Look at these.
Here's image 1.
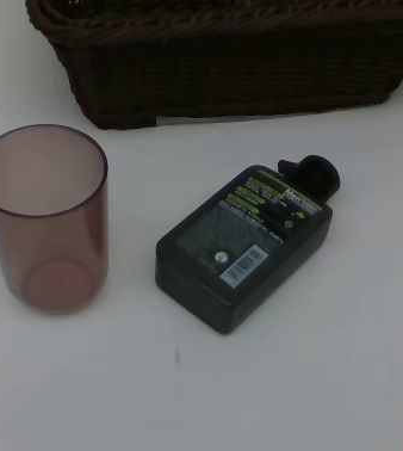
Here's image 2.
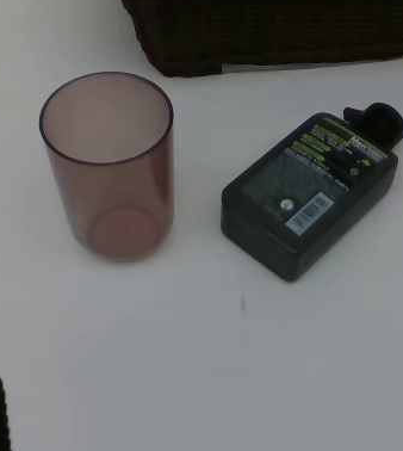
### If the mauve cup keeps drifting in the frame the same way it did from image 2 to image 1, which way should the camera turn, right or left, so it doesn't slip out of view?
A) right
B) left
B

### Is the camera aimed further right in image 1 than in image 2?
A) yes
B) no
A

